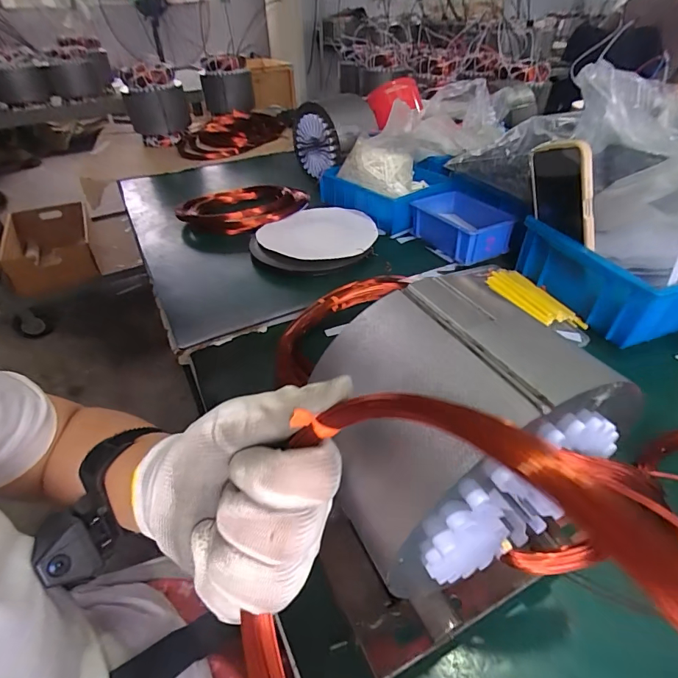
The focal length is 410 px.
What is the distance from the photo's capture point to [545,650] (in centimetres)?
26.5

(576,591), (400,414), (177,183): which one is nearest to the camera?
(400,414)

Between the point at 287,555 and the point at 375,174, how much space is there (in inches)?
25.73

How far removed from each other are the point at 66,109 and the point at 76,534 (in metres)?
1.672

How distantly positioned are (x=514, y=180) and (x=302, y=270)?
322mm

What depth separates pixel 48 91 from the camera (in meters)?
1.383

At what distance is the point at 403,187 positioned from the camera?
71.2cm

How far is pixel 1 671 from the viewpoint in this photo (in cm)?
19.5

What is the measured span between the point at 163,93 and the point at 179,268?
753mm

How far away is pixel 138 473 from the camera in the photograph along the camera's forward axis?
0.238 m

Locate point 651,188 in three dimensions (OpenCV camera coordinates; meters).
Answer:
(0.334, -0.160, 0.439)

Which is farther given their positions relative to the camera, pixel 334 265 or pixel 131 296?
pixel 131 296

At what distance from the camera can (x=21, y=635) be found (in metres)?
0.212

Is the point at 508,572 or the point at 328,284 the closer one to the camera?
the point at 508,572

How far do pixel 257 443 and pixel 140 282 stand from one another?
2.172 meters

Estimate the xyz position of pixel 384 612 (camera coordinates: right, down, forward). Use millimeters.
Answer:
(29, 171, 257)

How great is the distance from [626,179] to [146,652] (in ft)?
2.108

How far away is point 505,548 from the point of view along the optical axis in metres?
0.239

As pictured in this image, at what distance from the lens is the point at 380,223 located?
68.4 centimetres

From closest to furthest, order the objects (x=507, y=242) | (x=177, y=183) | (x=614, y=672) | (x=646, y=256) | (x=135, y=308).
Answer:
(x=614, y=672), (x=646, y=256), (x=507, y=242), (x=177, y=183), (x=135, y=308)

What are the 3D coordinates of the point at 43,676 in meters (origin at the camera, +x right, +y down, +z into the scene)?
(-0.153, 0.176, 0.214)

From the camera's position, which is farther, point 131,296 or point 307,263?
point 131,296

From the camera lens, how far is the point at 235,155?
1097mm
